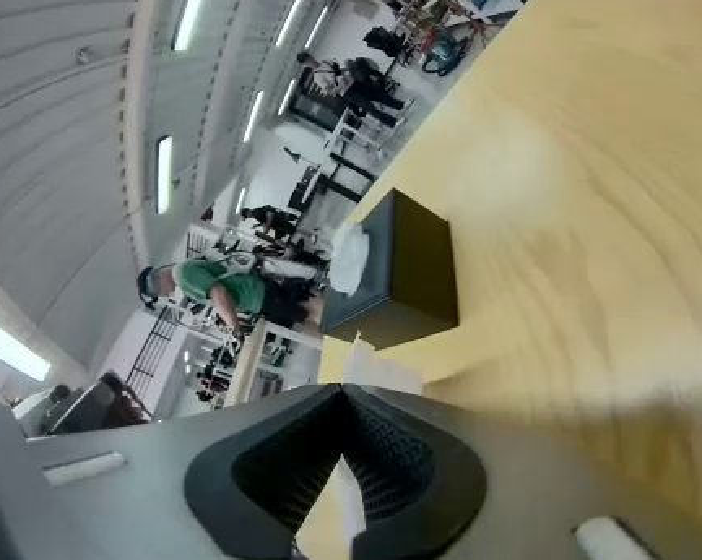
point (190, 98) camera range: 2.509 m
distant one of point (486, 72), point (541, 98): Point (486, 72)
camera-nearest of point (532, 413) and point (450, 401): Point (532, 413)
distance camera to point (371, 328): 0.195 m
